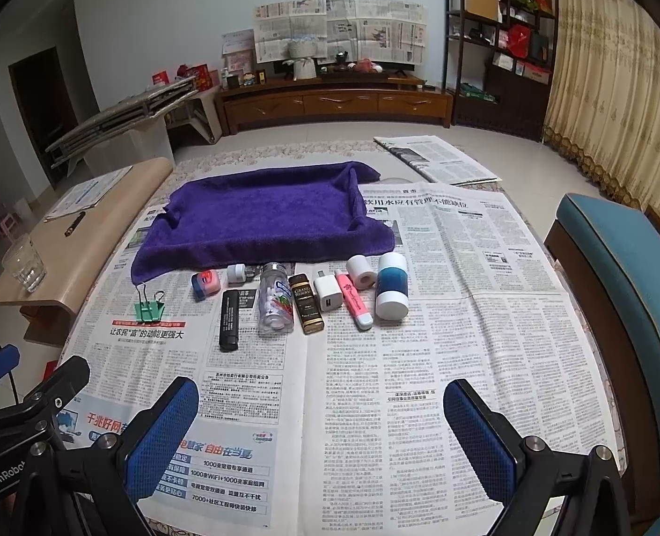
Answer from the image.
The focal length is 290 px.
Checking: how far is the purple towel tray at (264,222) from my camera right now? The distance from the camera to the purple towel tray at (264,222) is 0.447 metres.
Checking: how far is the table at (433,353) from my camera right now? The distance from the camera to the table at (433,353) is 0.283 metres.
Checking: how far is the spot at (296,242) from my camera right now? The distance from the camera to the spot at (296,242) is 0.367 metres.
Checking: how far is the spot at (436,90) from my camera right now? The distance from the camera to the spot at (436,90) is 1.980 metres.
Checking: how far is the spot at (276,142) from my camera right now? The distance from the camera to the spot at (276,142) is 1.846 metres.
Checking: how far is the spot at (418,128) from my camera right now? The distance from the camera to the spot at (418,128) is 1.989 metres.
